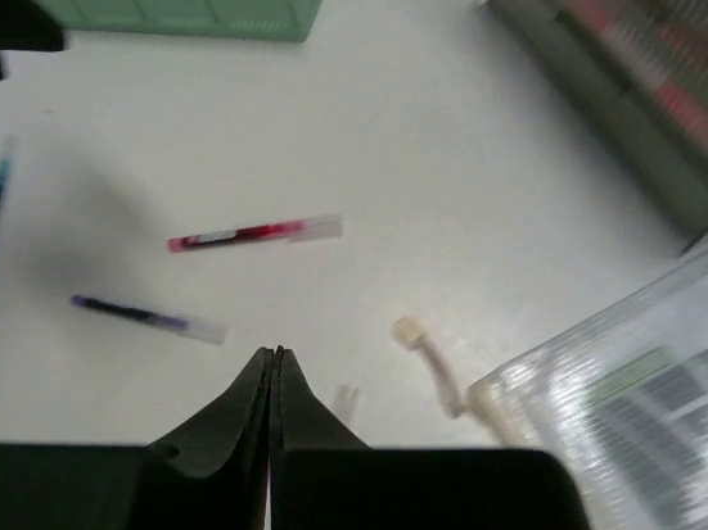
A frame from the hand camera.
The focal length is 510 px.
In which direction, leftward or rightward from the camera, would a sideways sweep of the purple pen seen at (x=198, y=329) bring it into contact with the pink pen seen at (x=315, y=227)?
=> rightward
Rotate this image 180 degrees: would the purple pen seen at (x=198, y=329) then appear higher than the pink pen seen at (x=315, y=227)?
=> yes
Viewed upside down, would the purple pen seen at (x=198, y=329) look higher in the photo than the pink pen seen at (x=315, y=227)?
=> yes
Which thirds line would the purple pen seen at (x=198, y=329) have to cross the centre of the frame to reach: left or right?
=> right
